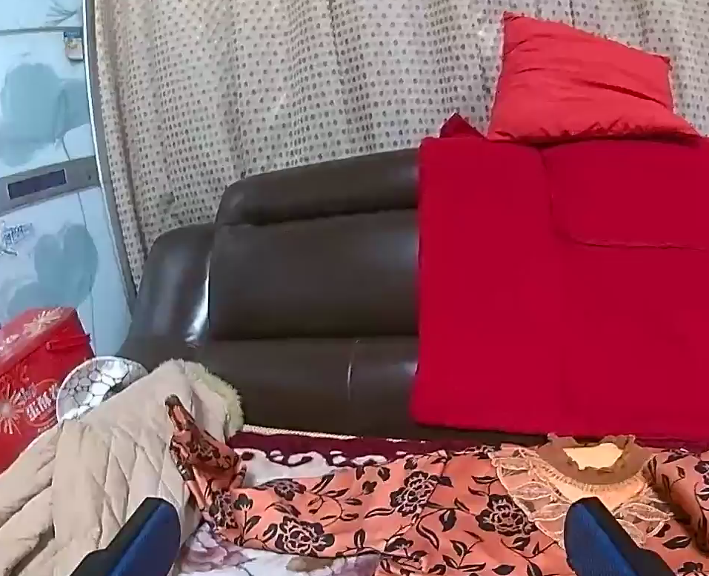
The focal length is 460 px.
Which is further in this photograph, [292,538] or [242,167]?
[242,167]

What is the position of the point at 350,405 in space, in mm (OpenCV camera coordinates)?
(-6, 184, 702)

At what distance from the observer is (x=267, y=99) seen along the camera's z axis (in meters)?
1.075

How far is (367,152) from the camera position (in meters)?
1.043

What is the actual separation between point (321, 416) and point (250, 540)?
28.2 cm

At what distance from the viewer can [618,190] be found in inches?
27.65

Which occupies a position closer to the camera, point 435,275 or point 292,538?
point 292,538

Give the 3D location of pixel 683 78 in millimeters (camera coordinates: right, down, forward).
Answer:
(788, -566, 829)

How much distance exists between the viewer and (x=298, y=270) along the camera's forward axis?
872 millimetres

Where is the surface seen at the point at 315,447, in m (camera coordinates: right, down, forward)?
(-0.060, 0.238, 0.654)

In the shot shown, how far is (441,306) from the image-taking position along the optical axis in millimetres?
734

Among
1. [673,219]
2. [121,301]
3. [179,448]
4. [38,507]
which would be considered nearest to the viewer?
[38,507]

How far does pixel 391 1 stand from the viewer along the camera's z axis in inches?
36.98

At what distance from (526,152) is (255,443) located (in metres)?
0.710

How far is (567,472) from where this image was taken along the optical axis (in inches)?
19.36

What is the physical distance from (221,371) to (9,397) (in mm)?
393

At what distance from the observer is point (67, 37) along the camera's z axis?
1007 millimetres

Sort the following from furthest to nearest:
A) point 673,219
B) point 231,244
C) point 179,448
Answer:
point 231,244
point 673,219
point 179,448

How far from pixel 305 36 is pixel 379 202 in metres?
0.514

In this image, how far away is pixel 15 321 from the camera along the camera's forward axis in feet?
2.488

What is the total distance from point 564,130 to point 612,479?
0.613m

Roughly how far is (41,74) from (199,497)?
119.1 centimetres
